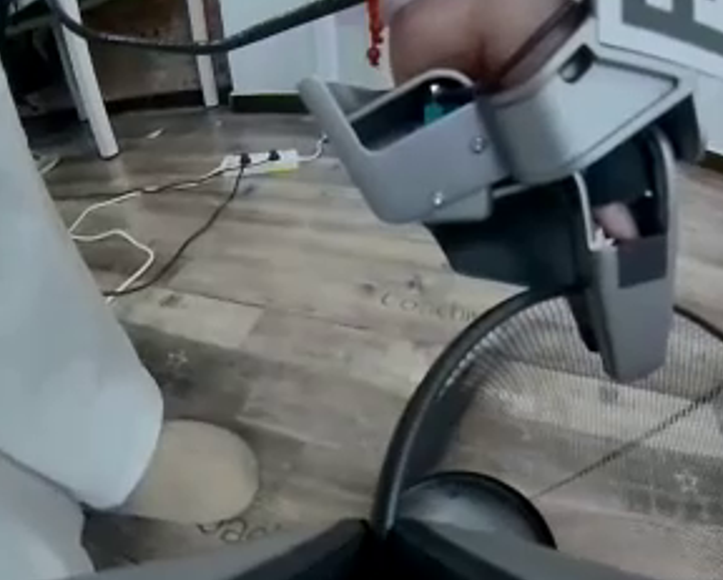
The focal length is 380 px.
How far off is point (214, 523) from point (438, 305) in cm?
45.9

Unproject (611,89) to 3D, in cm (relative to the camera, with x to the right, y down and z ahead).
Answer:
(7.0, -5.9, 9.0)

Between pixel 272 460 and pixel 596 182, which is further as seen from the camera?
pixel 272 460

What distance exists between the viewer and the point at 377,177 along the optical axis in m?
0.13

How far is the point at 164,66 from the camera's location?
1.66m

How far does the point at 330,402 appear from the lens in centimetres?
48.4

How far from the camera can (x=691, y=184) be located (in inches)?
44.68

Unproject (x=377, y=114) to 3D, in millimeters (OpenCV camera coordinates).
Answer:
(6, -64, 133)

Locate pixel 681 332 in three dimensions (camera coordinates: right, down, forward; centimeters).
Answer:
(57.8, 6.6, 55.2)

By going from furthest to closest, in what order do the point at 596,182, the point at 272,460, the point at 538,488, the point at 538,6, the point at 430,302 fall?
the point at 430,302 → the point at 272,460 → the point at 538,488 → the point at 596,182 → the point at 538,6

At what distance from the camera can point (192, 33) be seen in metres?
1.55

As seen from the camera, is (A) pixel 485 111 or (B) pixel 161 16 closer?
(A) pixel 485 111

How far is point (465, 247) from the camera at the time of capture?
19.7 cm

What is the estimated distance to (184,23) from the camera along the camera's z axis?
1.52 meters

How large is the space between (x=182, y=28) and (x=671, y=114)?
2094 mm

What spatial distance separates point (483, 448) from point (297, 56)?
1.63 meters

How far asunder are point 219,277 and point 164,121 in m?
1.32

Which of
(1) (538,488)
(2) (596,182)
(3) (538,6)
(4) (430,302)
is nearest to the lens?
(3) (538,6)

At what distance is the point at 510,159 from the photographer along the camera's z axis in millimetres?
115

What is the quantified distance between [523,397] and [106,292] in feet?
2.51

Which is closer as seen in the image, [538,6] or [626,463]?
[538,6]

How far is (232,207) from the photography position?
91.0 centimetres

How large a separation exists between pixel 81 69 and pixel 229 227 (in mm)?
922
